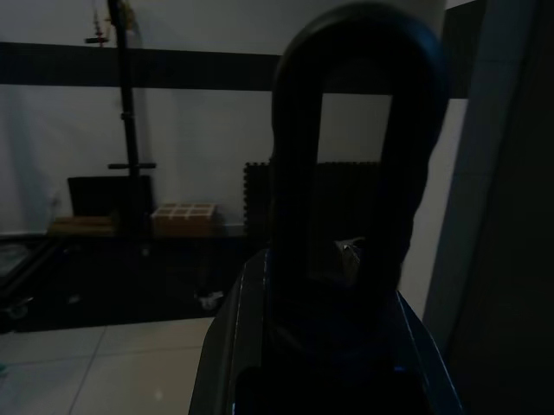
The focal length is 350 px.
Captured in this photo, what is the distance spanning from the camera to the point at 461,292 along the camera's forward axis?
114.3 centimetres

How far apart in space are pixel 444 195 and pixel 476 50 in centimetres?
39.7

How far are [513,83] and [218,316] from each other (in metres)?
1.123

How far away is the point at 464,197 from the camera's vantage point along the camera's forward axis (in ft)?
3.383

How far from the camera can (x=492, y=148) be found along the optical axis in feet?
3.253

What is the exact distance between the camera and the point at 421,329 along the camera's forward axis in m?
0.074

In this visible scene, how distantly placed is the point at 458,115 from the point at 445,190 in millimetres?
216

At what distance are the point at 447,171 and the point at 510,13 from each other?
16.61 inches

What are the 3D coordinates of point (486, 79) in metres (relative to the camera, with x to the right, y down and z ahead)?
(0.549, -0.331, 0.931)

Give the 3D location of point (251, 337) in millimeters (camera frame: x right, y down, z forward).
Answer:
(-6, 26, 69)

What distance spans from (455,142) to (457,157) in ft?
0.145

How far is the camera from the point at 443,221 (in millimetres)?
1051

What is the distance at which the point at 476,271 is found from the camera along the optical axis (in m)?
1.088

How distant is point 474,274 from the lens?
3.585ft

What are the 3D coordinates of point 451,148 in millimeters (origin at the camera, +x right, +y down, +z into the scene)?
(490, -159, 1008)

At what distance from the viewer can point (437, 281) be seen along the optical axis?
1.121 meters

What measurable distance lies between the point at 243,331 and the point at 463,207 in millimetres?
1117

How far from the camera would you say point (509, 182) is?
0.969 metres
